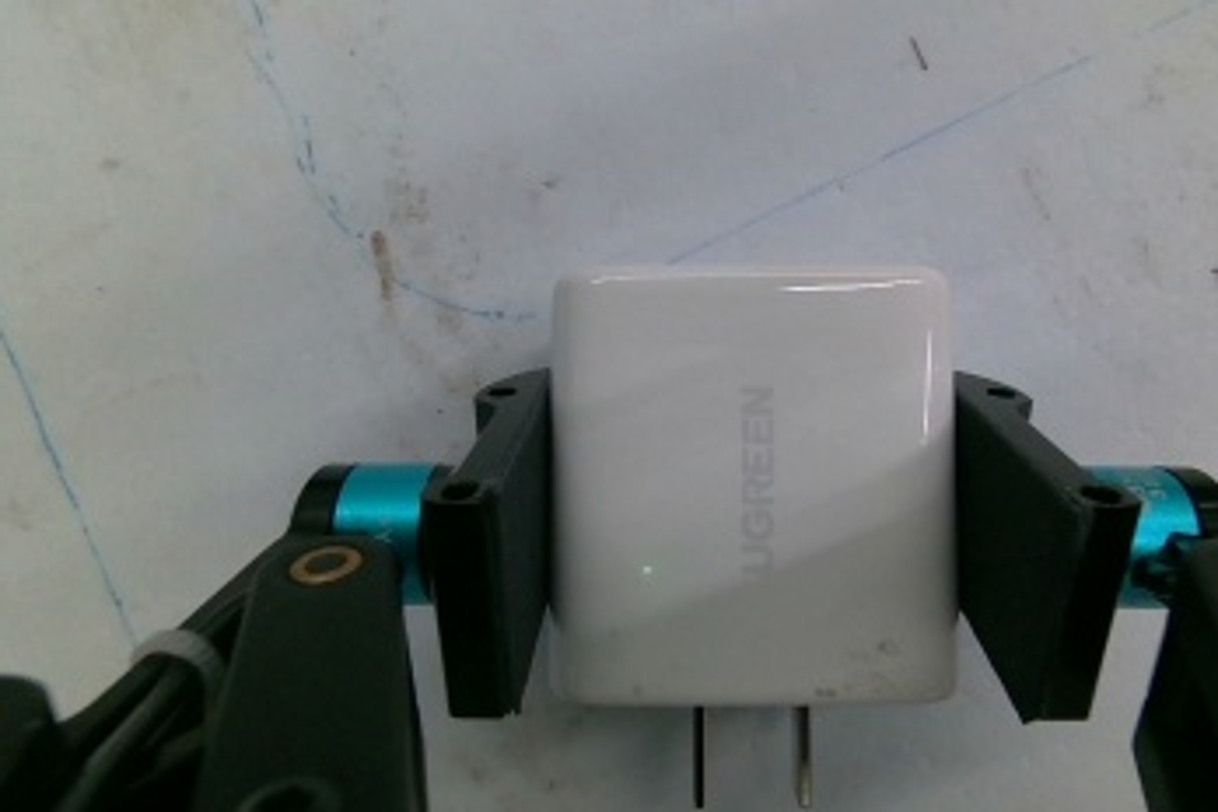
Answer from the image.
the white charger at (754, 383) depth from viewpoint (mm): 77
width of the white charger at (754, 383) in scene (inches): 1.6
